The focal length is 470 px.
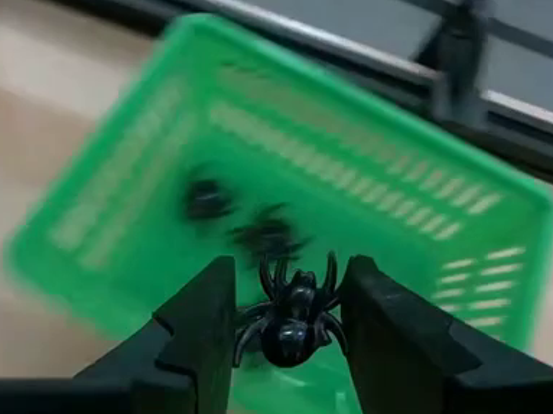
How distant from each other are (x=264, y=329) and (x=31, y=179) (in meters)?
0.141

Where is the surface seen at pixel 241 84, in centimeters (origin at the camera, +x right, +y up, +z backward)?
(-1.4, 4.8, -18.3)

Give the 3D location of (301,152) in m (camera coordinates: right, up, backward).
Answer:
(0.010, 0.024, -0.204)

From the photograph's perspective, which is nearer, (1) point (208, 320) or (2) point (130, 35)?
(1) point (208, 320)

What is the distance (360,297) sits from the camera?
92mm

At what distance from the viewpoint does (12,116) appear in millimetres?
204

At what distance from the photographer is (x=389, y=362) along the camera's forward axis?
0.262ft

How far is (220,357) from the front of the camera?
0.239ft

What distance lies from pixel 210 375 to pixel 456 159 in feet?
0.444

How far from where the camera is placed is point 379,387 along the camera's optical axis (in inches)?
3.31

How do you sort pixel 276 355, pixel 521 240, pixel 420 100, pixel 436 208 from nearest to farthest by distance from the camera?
pixel 276 355, pixel 521 240, pixel 436 208, pixel 420 100

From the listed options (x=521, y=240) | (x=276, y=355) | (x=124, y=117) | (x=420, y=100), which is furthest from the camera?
(x=420, y=100)

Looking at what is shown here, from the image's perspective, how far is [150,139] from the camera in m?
0.175

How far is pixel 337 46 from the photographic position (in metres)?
0.230

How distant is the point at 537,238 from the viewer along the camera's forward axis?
0.550 feet

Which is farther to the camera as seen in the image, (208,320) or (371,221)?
(371,221)

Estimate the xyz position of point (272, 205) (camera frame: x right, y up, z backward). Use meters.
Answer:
(-0.002, 0.001, -0.207)

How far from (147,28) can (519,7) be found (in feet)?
4.935

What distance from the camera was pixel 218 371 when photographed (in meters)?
0.072

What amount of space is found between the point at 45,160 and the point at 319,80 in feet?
0.403

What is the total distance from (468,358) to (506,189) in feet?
0.407

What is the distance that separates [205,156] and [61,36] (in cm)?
9.6

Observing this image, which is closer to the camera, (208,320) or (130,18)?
(208,320)
